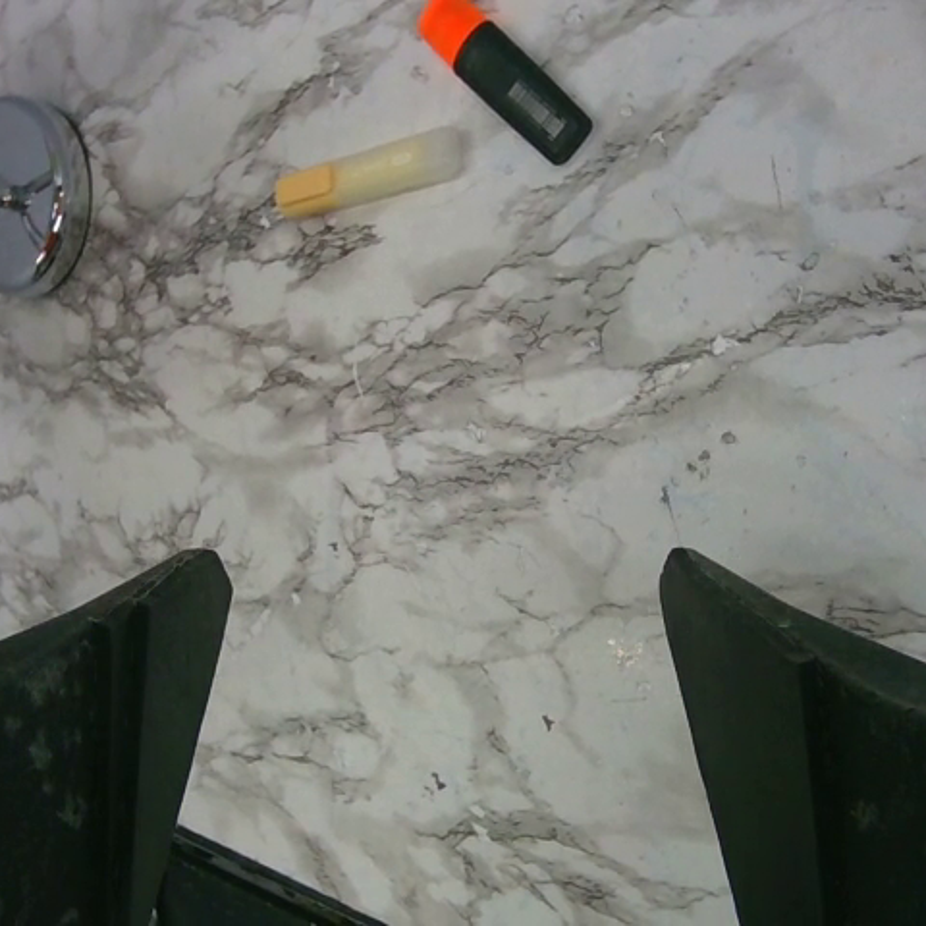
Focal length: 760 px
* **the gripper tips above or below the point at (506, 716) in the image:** Above.
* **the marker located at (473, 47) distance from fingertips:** 28.5 cm.
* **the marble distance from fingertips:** 20.1 cm.
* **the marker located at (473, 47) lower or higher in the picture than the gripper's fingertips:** Higher.
